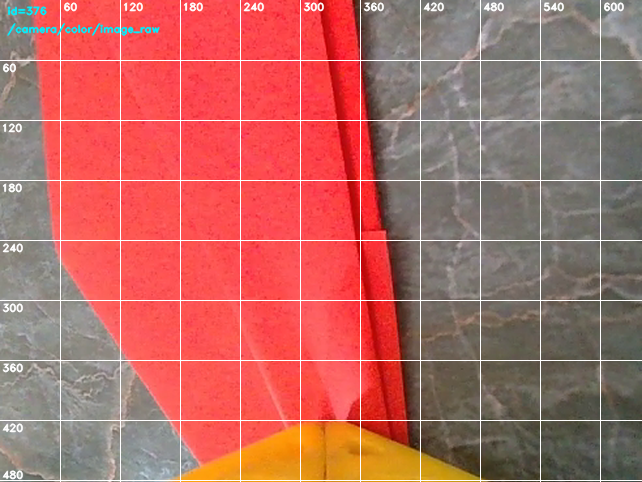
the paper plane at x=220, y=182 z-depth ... 9.6 centimeters.
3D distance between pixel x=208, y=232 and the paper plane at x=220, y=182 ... 1.1 centimeters.
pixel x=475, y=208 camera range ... 7.5 centimeters.
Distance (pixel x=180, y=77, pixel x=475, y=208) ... 6.0 centimeters.
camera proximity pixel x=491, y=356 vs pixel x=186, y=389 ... Pixel x=491, y=356.
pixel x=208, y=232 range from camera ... 10.0 centimeters.
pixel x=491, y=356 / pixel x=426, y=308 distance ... 1.2 centimeters.
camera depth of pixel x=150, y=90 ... 10.3 centimeters.
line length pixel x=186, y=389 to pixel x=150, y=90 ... 6.4 centimeters.
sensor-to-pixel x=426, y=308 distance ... 8.0 centimeters.
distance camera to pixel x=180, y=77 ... 9.7 centimeters.
